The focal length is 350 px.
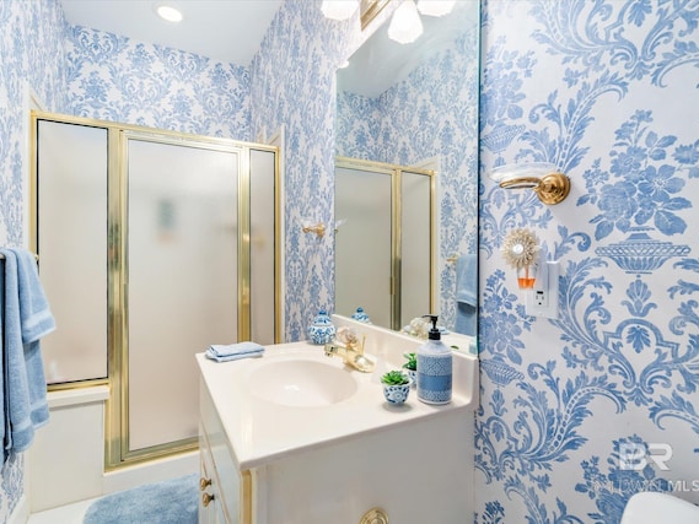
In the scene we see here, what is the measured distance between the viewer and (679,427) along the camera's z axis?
0.52 metres

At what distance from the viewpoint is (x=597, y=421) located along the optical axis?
0.62 m

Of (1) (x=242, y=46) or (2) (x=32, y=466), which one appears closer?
(2) (x=32, y=466)

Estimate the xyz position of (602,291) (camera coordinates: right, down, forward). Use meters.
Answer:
(0.45, 0.05, 0.61)

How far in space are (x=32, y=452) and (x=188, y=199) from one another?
4.65ft

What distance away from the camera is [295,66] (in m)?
1.92

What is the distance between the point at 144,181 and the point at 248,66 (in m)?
1.58

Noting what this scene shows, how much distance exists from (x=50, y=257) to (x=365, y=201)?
1.59 meters

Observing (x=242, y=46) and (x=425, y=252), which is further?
(x=242, y=46)

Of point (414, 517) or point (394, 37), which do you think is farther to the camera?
point (394, 37)

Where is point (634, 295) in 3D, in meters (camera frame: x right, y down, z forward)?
(0.47, 0.05, 0.57)

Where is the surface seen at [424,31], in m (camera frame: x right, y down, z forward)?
(0.22, -0.68, 1.02)

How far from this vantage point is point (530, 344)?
73 cm

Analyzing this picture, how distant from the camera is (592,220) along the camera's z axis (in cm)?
62

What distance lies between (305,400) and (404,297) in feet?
1.54

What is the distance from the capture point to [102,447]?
174 cm

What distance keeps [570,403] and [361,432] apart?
1.32 ft

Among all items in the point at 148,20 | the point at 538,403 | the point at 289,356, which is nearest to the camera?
the point at 538,403

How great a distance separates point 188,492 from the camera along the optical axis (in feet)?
5.75

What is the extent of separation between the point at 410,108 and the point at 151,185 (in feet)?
5.04

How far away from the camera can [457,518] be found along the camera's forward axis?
0.81m

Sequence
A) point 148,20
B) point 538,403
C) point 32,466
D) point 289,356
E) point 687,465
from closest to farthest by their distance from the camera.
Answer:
1. point 687,465
2. point 538,403
3. point 289,356
4. point 32,466
5. point 148,20

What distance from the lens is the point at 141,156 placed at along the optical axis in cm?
188
